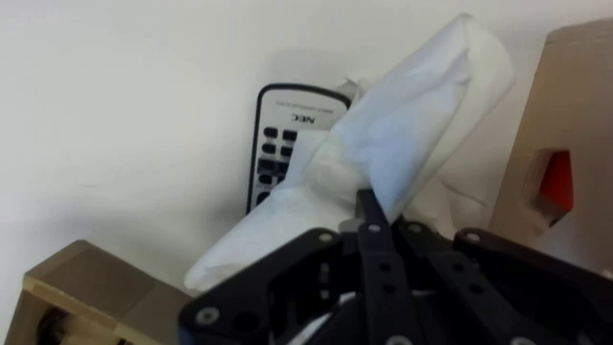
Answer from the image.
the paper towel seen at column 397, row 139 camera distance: 5.8in.
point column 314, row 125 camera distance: 7.2in.
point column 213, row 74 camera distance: 7.8in.
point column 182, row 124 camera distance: 8.2in.
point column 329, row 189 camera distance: 6.7in.
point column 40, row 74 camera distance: 8.2in.
